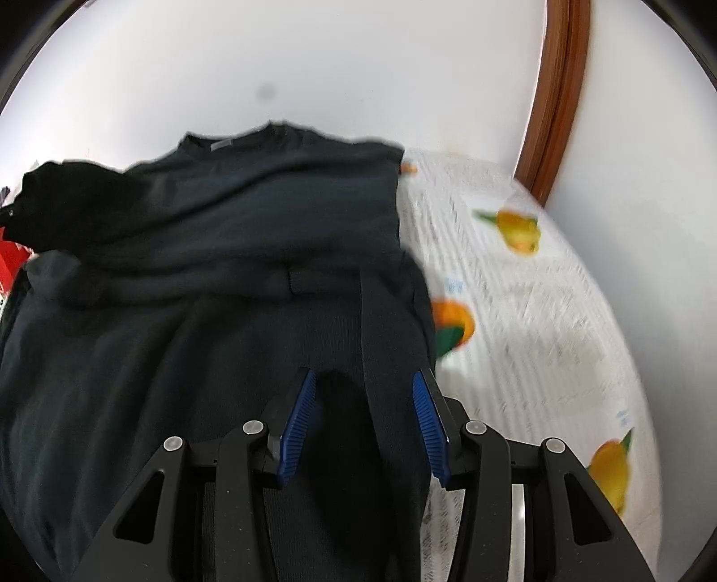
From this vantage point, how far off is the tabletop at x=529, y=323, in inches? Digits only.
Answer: 7.1
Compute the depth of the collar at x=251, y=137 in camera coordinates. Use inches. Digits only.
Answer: 14.0
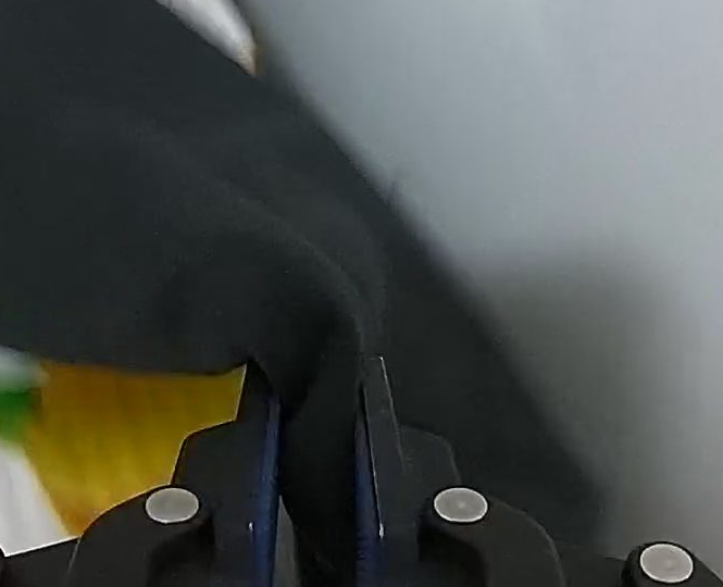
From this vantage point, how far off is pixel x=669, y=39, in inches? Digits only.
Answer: 7.9
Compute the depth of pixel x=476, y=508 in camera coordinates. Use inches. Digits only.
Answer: 3.1
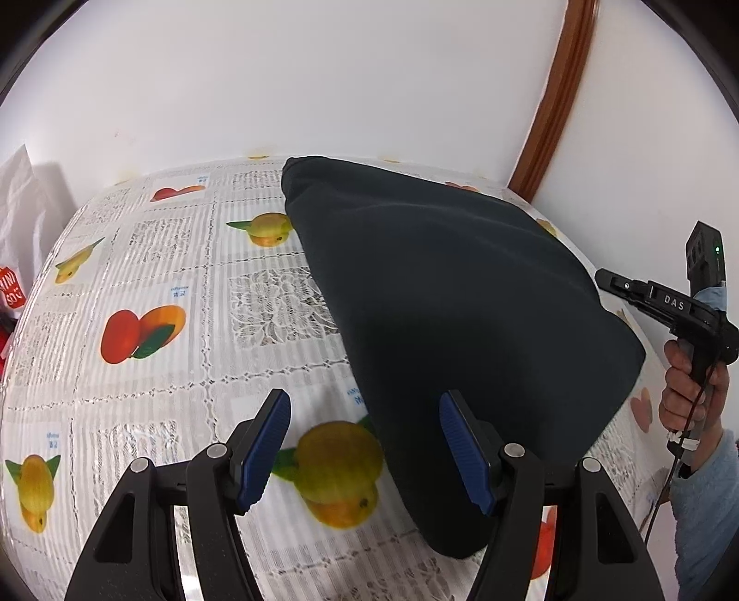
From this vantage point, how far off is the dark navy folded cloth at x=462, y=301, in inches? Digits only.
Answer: 6.8
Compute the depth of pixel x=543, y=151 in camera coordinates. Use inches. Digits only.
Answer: 19.6
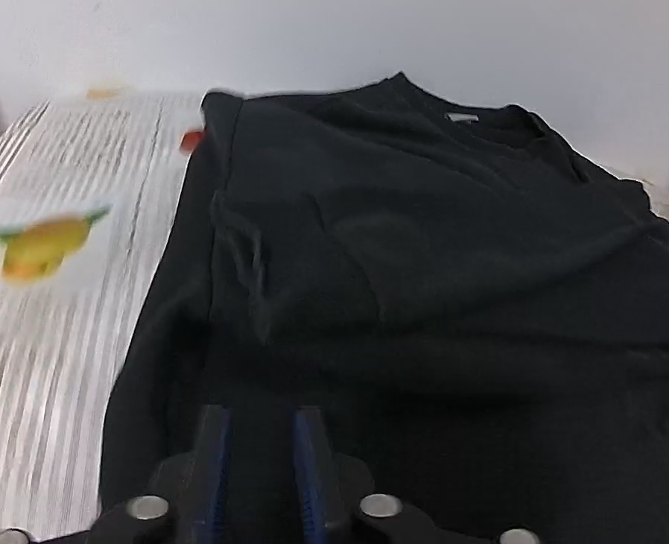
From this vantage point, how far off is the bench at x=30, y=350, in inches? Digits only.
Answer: 7.4
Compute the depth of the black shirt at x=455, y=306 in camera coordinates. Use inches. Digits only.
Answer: 10.0
